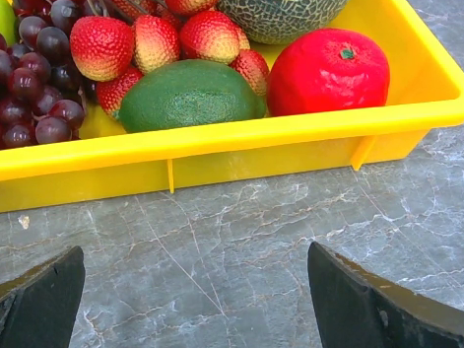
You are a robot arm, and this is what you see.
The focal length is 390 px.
How far across, left or right, is the yellow tray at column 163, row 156 from the jaws? Answer in a sentence.
Answer: Laterally, the yellow tray lies away from the gripper tips by 18 mm to the left.
Find: distance between gripper tips and the netted melon. Answer in a sentence.
Answer: The netted melon lies roughly 206 mm from the fingertips.
Along the approach axis, how far is the yellow tray ahead of the jaws? Answer in a sentence.
Answer: Only counting the approach direction, the yellow tray is forward of the fingertip plane by 72 mm.
